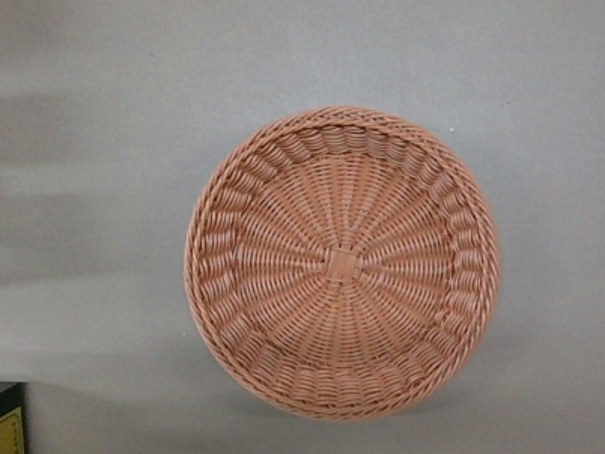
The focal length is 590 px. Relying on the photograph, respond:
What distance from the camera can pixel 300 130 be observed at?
54.0 centimetres

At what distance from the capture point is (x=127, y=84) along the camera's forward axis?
2.003ft

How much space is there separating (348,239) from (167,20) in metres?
0.277

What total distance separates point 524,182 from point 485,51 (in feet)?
0.442

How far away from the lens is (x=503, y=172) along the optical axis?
57.8 centimetres

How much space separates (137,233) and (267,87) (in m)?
0.197

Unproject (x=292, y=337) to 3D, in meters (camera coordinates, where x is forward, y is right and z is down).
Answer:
(0.589, -0.009, 0.112)

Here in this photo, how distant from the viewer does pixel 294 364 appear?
58.4 centimetres

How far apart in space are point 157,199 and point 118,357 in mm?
170

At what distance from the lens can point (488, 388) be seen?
586 mm

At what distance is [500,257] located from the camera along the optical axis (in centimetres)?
58.0

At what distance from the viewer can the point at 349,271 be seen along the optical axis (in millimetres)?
583

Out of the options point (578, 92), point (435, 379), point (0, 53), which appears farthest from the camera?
point (0, 53)

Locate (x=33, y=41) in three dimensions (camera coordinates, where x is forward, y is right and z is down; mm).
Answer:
(618, -260, -179)

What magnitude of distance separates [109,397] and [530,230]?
472 millimetres

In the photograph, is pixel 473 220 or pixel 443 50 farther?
pixel 443 50

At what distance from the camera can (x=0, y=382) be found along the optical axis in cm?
62.4

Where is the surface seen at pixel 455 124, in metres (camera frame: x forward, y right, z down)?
(0.581, 0.153, -0.103)

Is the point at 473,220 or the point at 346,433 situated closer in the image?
the point at 473,220

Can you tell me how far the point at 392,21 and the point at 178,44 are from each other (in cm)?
21.0

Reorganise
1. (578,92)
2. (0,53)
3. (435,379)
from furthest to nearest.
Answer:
1. (0,53)
2. (578,92)
3. (435,379)

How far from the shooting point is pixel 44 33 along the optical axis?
616 mm

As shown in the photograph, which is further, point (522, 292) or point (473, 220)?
point (522, 292)
